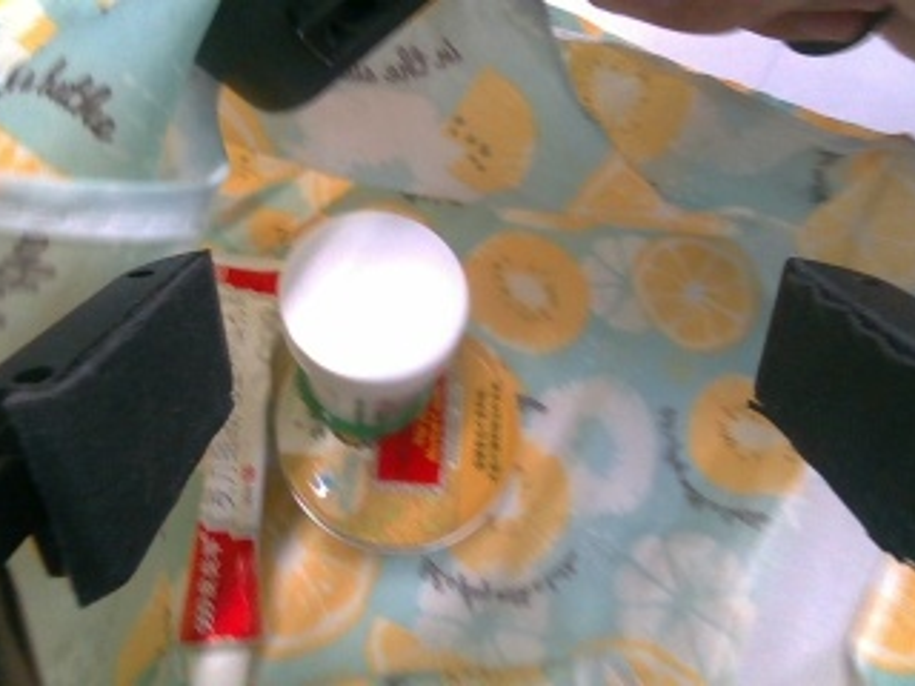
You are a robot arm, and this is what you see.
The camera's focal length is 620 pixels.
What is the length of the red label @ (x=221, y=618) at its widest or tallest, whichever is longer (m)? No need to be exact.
0.03 m
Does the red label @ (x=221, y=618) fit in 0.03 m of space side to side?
yes
